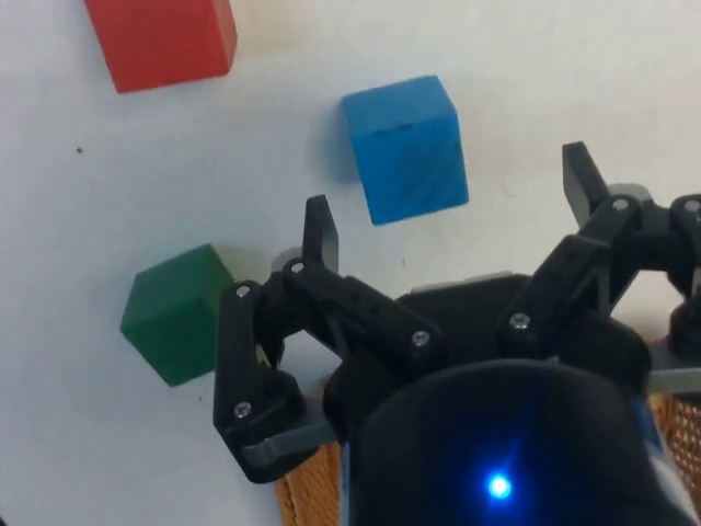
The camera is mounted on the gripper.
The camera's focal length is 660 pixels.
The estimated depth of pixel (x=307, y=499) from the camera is 0.44 m.
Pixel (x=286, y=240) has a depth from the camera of 0.39 m.
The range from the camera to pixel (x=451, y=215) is 0.38 m.
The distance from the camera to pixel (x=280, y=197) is 0.37 m.
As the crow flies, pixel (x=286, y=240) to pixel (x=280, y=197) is 0.03 m.
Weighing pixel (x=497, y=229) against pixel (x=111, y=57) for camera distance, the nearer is pixel (x=111, y=57).
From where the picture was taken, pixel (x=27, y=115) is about 0.33 m away.
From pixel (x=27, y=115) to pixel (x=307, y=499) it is 0.28 m.
